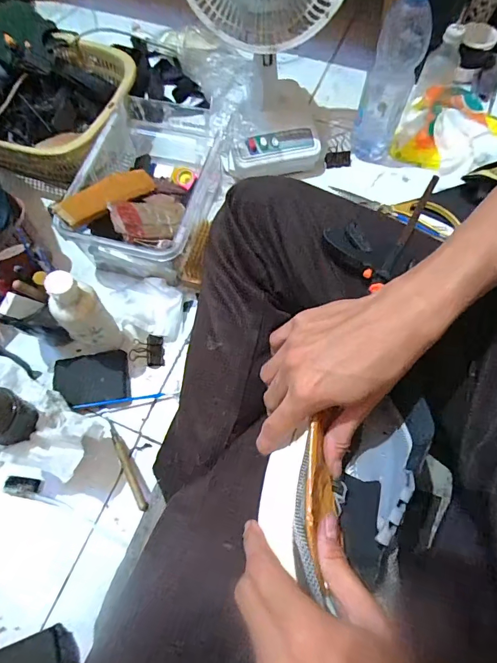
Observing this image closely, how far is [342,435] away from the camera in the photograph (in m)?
0.29

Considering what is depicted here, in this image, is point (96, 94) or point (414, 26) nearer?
point (414, 26)

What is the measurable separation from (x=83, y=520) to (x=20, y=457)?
0.395ft

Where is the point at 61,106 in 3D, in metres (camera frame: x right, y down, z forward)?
(-0.309, -0.372, 0.641)

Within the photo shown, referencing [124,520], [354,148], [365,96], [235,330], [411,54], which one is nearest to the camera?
[235,330]

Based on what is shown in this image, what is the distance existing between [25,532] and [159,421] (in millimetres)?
193

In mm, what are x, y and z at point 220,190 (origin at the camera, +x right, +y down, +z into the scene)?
(-46, -230, 630)

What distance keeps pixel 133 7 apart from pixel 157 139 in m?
0.50

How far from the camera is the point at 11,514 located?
1.497 ft

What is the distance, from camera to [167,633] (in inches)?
10.80

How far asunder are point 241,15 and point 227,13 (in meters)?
0.02

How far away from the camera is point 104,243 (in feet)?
1.58

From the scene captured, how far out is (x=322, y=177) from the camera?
0.64 meters

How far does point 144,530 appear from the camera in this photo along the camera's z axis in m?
0.41

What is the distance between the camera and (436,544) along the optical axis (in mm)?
328

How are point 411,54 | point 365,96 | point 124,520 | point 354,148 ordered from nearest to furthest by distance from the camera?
point 124,520
point 411,54
point 365,96
point 354,148

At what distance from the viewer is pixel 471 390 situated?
0.35m

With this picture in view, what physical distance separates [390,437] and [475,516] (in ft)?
0.30

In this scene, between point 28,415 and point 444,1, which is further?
point 444,1

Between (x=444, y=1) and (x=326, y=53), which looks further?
(x=326, y=53)

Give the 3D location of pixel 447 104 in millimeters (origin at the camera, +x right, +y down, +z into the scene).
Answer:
(322, -368, 628)

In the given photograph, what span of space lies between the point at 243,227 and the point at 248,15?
318 mm

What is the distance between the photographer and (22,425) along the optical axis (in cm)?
38.5
